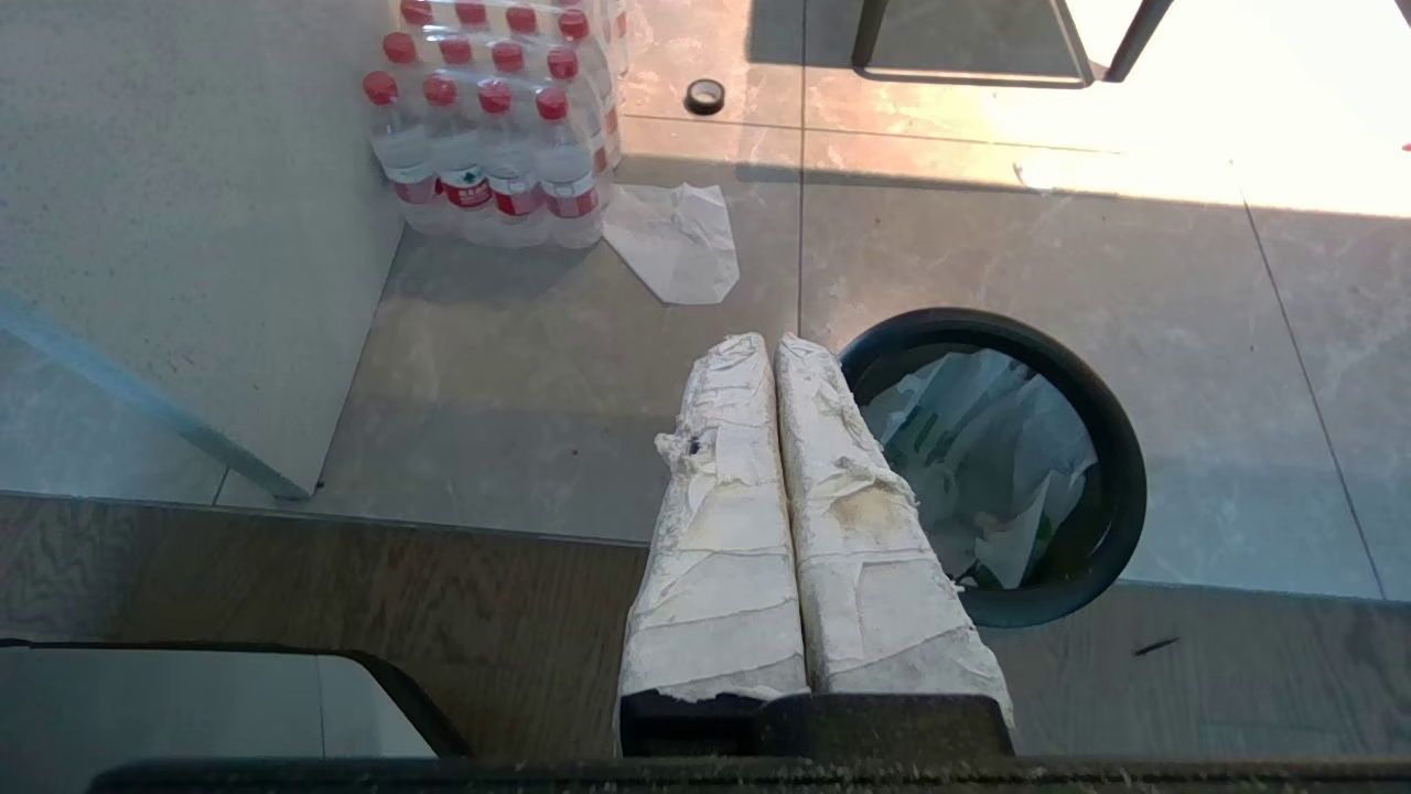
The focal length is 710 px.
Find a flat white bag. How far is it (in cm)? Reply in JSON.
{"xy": [679, 237], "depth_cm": 93.5}
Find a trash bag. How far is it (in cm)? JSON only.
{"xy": [992, 452], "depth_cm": 54.0}
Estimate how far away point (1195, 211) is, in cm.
98.4
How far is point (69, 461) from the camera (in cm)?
77.0
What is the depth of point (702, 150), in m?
1.01
